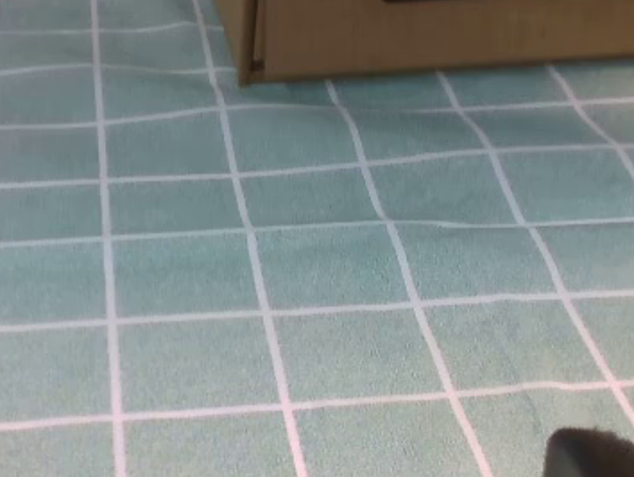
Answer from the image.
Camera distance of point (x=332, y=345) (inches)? 13.0
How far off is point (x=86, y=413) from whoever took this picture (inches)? 11.9
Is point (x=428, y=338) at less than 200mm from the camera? no
